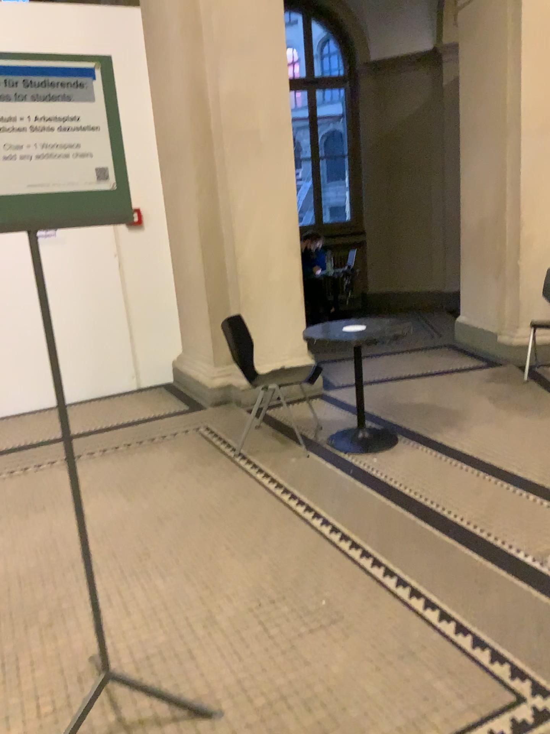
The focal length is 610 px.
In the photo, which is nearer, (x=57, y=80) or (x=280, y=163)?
(x=57, y=80)

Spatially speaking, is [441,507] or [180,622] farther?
[441,507]

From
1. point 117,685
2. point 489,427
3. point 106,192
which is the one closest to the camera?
point 106,192

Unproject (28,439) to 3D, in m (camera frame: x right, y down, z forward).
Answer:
(-1.77, 0.57, 4.39)

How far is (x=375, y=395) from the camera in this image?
178 inches

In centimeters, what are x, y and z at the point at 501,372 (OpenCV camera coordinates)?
(179, 11, 480)

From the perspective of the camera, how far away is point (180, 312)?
4.97 metres

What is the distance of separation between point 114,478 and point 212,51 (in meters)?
2.97

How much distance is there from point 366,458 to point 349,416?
0.75 metres

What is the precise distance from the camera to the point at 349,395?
180 inches

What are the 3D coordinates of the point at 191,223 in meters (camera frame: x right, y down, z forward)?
(-0.62, -1.02, 4.61)

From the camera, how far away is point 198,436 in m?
4.04

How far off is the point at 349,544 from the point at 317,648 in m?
0.64

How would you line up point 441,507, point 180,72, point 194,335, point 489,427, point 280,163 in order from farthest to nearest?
1. point 194,335
2. point 280,163
3. point 180,72
4. point 489,427
5. point 441,507

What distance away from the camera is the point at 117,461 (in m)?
3.70

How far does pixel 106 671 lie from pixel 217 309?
319 cm

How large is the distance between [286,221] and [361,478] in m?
2.24

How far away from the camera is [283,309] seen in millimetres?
4746

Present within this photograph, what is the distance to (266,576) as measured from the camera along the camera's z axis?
2.42m

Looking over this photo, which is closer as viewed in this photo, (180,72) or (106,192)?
(106,192)

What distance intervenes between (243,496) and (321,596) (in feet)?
3.08

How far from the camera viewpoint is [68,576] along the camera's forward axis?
2.55 metres

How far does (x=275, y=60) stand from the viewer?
4.34 meters
